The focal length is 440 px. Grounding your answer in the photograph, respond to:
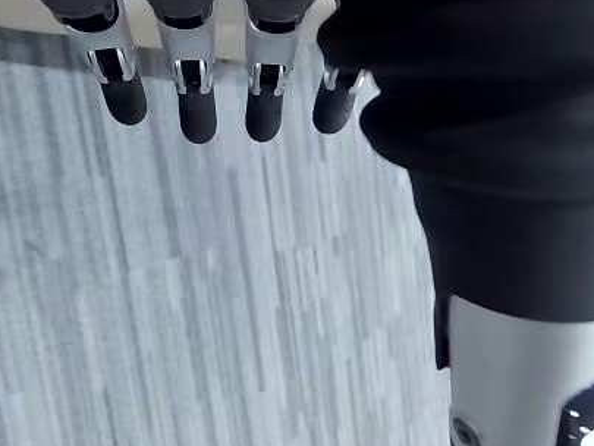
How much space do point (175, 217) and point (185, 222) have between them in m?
0.024

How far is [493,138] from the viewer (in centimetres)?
7.8

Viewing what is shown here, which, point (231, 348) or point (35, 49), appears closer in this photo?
point (35, 49)

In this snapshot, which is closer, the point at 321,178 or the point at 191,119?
the point at 191,119

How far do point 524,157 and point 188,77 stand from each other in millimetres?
109

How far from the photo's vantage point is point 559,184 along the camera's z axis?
0.078 metres

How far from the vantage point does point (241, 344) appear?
0.951 m

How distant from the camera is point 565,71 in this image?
0.070 m

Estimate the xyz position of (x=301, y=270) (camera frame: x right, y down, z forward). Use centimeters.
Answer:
(0.9, 11.8, 112.8)

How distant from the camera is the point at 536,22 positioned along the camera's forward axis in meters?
0.067

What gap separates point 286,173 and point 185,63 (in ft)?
3.094

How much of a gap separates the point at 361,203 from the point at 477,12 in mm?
1355

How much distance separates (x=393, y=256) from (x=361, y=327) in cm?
33.4

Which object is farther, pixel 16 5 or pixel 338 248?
pixel 338 248

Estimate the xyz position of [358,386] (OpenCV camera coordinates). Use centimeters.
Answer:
(18.3, 48.9, 137.8)

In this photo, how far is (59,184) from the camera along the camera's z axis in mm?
629

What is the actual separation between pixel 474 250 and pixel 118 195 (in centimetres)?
69.3

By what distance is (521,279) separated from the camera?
0.098 meters

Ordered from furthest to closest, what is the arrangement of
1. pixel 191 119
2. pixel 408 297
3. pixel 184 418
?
pixel 408 297 > pixel 184 418 > pixel 191 119

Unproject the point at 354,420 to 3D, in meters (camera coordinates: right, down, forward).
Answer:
(0.166, 0.579, 1.359)

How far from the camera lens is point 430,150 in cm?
8.3

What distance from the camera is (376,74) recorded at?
8.4 cm

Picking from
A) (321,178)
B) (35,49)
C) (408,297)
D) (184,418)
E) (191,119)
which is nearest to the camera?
(191,119)
